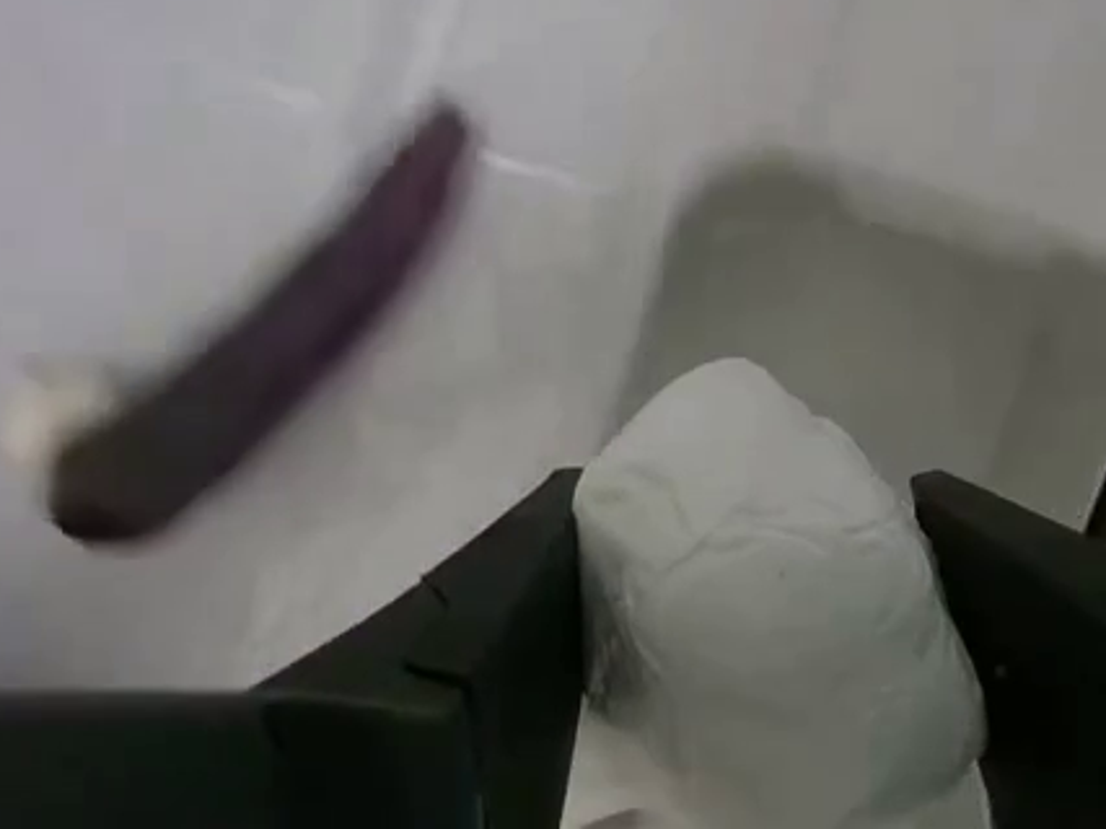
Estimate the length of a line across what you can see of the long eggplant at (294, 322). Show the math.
Actual size ≈ 15.9 cm
Opposite edges: (65, 535), (465, 166)
Size in the image = √((465 − 65)² + (535 − 166)²) = 544 px
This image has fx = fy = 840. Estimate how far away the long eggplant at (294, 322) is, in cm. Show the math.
Depth = focal length × actual size ÷ size in the image = 840 × 15.9 ÷ 544 = 24.6 cm
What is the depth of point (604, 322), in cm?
27.8
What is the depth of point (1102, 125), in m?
0.277
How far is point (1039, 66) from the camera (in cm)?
27.2
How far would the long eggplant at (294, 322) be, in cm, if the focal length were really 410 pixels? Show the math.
Depth = focal length × actual size ÷ size in the image = 410 × 15.9 ÷ 544 = 12.0 cm
